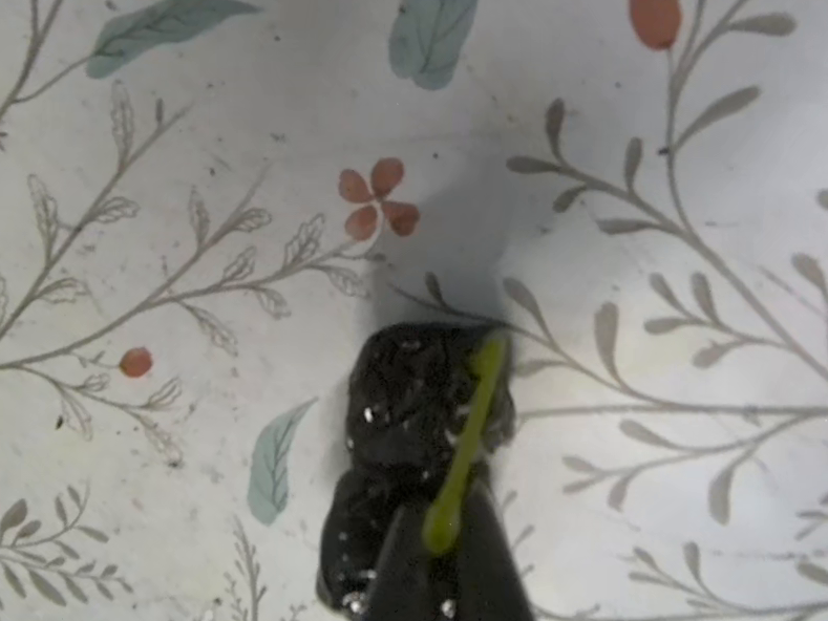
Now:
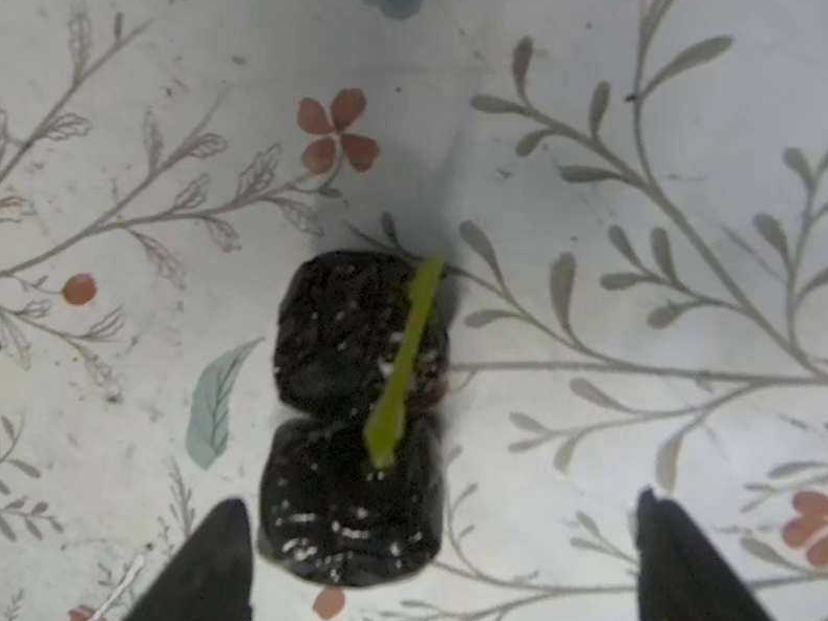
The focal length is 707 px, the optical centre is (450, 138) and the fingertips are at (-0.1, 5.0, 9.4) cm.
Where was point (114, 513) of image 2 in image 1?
[182, 571]
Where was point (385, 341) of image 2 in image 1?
[452, 414]
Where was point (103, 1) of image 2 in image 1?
[143, 89]
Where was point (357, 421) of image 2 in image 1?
[426, 485]
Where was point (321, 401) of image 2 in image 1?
[390, 467]
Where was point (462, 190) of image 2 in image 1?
[503, 248]
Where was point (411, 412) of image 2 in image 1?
[467, 465]
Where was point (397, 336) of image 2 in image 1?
[463, 408]
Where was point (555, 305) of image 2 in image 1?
[601, 352]
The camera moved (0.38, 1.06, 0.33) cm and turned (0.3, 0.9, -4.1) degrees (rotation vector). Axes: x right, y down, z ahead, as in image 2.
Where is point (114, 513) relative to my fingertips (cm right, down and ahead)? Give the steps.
Same point in image 1: (182, 571)
Lens distortion: small, but non-square pixels can throw off triangulation
Depth by eye ≈ 15.0 cm
Right of the camera ≈ -7.1 cm
Down from the camera ≈ 7.5 cm
From the fingertips = (right, down, depth) - fingertips = (-7.1, 7.5, 15.0) - (-0.1, 5.0, 9.4) = (-7.0, 2.5, 5.6) cm
Is that point where the fingertips would close? no
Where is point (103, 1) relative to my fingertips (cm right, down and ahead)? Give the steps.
Same point in image 1: (143, 89)
Lens distortion: small
Without the rotation = (143, 89) rotated by (-0.3, -0.9, 4.1) degrees = (134, 70)
Parallax in y = 70 - 1 = 69 px
Pixels from centre = 70 - 138 = -68 px
Depth = (focal length × move down - pixels from centre × move ahead) / parallax = (707 × 1.06 - (-68) × 0.33) / 69 = (749.42 - (-22.44)) / 69 = 771.86 / 69 = 11.2 cm
Right of the camera ≈ -5.5 cm
Down from the camera ≈ -2.0 cm
From the fingertips = (right, down, depth) - fingertips = (-5.5, -2.0, 11.2) - (-0.1, 5.0, 9.4) = (-5.4, -7.0, 1.8) cm
Is that point where the fingertips would close? no
